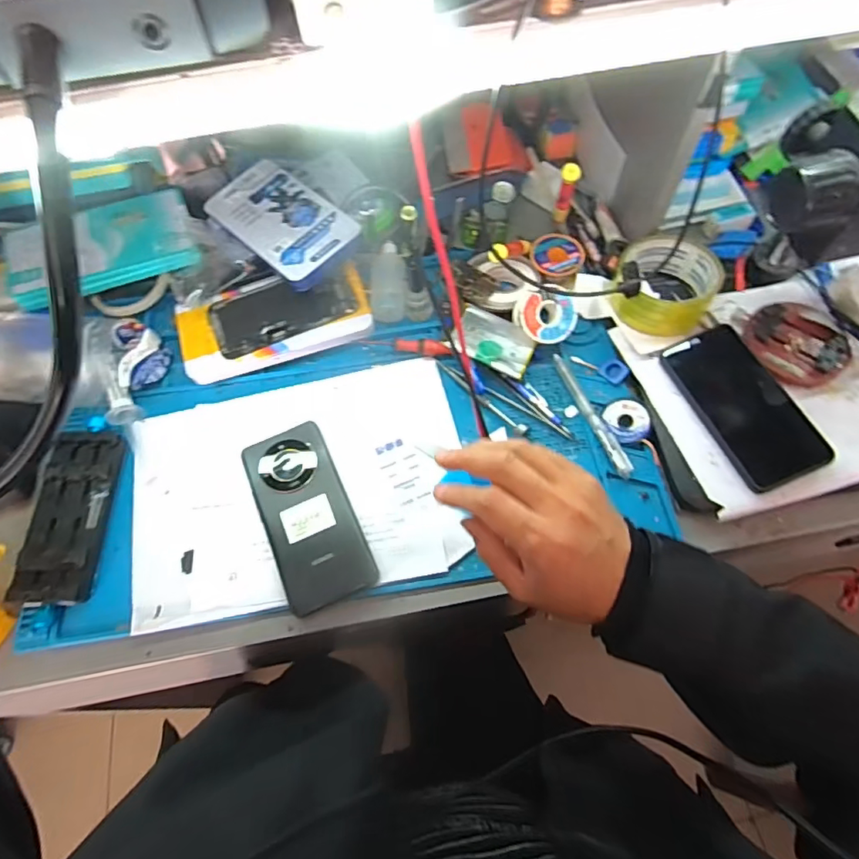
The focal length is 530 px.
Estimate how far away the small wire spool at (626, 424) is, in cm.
48.9
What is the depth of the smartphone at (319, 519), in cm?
46.0
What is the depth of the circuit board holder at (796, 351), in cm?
49.3
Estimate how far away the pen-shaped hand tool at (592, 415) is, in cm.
49.6
